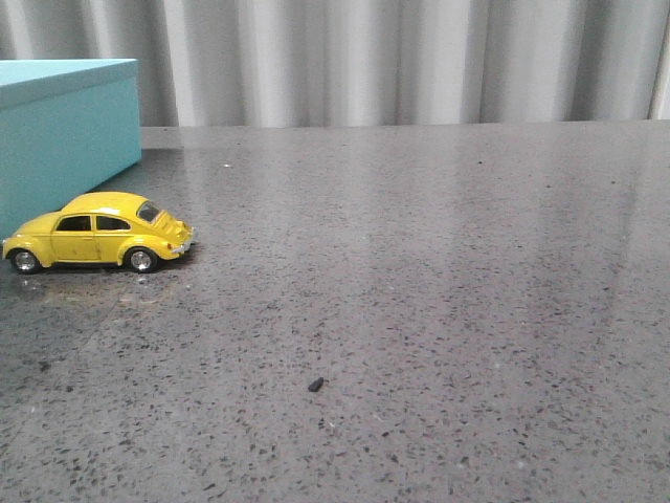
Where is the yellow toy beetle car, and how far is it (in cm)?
(101, 227), 30.1 cm
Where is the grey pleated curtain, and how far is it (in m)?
(201, 62), 0.708 m
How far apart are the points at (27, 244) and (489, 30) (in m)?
0.686
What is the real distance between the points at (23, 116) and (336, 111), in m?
0.504
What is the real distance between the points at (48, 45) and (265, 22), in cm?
30.2
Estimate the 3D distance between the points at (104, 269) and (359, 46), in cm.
50.0
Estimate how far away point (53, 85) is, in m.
0.383
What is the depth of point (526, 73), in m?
0.724
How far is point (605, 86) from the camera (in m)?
0.733
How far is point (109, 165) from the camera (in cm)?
47.8
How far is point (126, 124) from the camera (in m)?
0.510
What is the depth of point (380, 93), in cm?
71.8
